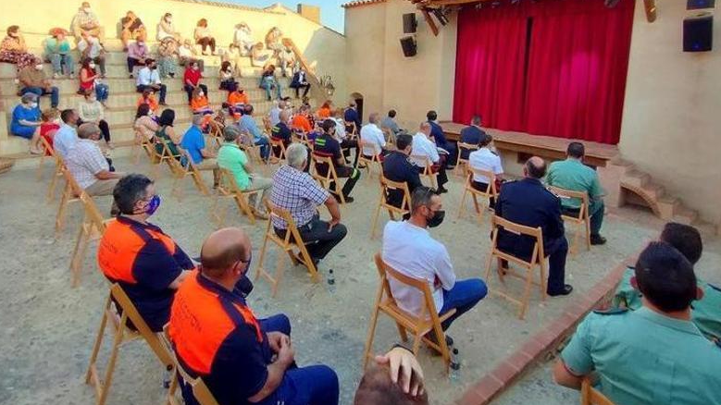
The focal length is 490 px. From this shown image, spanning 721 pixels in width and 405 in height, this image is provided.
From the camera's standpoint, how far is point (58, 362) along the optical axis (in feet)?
9.95

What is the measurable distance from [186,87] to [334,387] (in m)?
10.7

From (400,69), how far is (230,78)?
4.27 metres

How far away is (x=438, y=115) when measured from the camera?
37.4ft

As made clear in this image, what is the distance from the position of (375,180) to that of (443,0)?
4.57 m

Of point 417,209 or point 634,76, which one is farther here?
point 634,76

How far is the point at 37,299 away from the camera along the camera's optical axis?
12.5 feet

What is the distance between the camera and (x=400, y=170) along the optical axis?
5.50m

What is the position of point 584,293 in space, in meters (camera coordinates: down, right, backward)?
(0.79, 1.93, -4.33)

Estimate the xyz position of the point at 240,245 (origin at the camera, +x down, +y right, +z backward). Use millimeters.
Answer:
(178, -498, -2026)

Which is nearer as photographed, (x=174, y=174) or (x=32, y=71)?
(x=174, y=174)

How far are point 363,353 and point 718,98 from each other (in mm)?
6180

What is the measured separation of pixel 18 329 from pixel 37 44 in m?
9.43

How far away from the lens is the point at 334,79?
14.9 meters

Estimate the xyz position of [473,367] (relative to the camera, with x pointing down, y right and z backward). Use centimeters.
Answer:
(106, 73, -321)

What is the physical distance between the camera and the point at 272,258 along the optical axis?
4854mm

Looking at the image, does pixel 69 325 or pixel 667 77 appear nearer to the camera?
pixel 69 325

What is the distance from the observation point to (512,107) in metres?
10.4

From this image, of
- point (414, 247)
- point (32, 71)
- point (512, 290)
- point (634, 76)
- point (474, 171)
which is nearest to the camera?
point (414, 247)

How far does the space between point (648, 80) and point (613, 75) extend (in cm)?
132

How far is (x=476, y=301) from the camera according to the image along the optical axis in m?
3.27

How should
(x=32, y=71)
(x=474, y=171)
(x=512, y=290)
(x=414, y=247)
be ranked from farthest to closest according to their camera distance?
(x=32, y=71)
(x=474, y=171)
(x=512, y=290)
(x=414, y=247)

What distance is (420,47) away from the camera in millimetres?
11605
